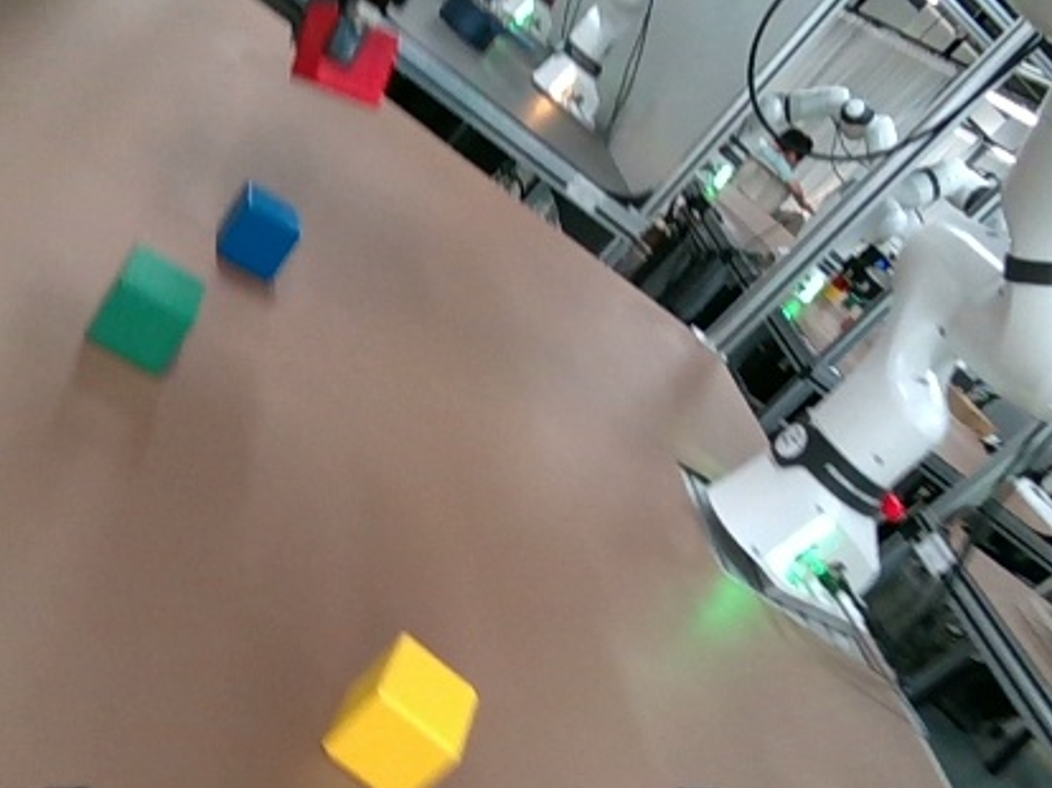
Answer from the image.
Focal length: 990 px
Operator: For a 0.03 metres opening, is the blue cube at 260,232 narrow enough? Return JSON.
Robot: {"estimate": false}
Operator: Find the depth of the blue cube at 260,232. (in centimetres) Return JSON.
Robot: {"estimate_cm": 77.3}
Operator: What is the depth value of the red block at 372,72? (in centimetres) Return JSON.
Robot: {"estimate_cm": 73.2}
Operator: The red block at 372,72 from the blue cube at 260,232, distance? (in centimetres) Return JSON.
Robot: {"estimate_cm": 14.9}
